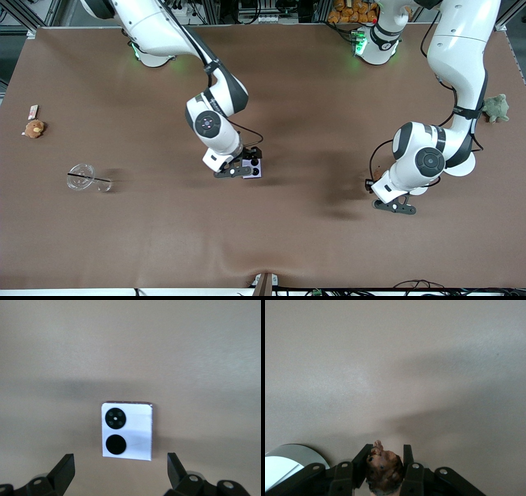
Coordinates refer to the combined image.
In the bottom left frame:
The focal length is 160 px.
the phone at (127, 431) camera distance: 226 millimeters.
the phone at (127, 431) width: 74 millimeters.
